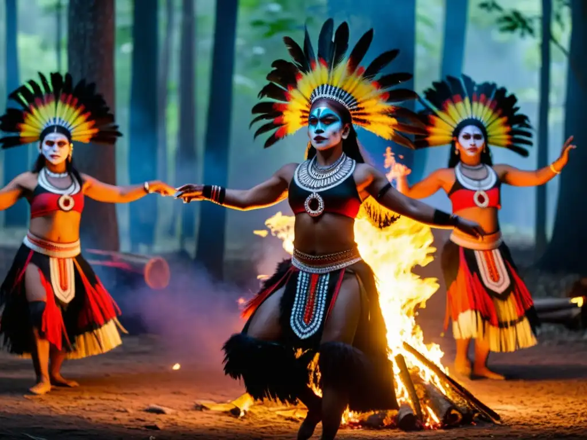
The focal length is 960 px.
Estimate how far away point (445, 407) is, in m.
6.445
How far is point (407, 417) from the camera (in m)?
6.320
